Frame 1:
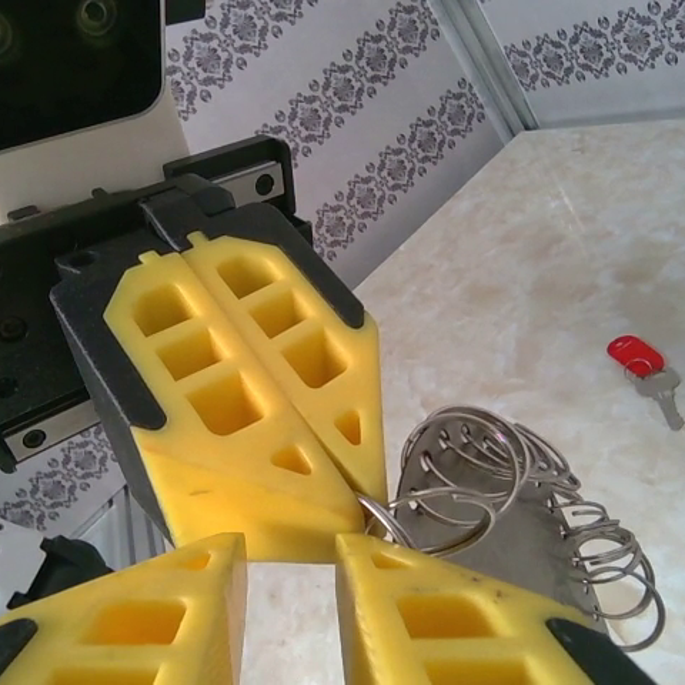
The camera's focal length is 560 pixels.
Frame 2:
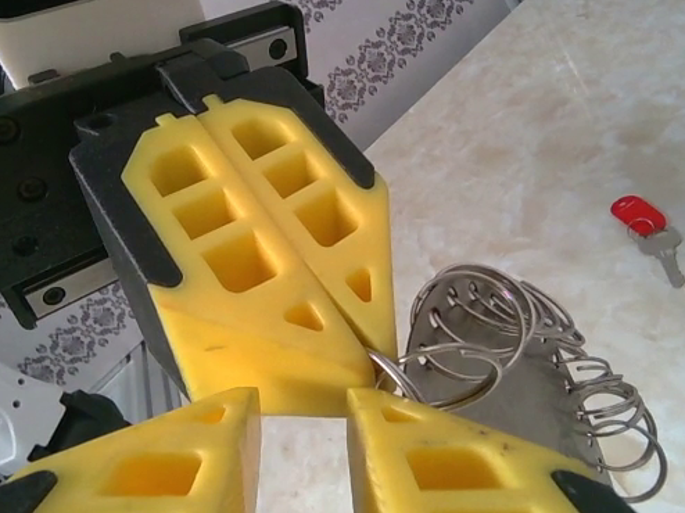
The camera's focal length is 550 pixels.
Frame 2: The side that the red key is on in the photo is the right.
